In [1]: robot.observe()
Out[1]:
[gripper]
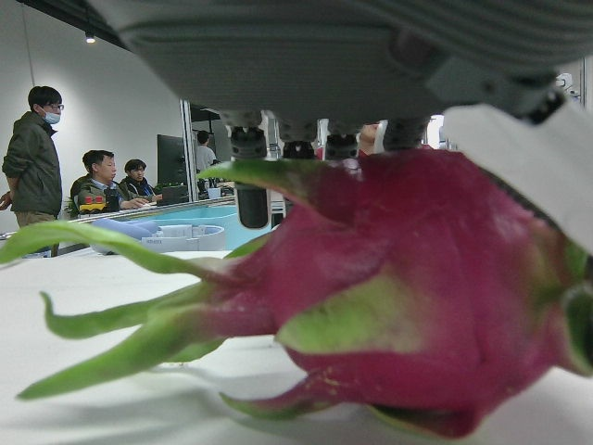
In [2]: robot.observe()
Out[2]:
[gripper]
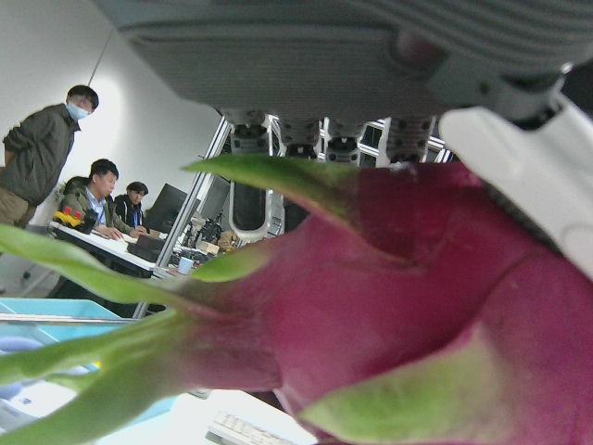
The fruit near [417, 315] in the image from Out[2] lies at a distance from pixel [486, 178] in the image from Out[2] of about 32 mm.
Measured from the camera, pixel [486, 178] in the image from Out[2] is 84 mm away.
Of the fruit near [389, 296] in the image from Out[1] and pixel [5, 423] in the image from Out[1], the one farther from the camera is pixel [5, 423] in the image from Out[1].
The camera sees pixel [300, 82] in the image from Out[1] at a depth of 89 mm.
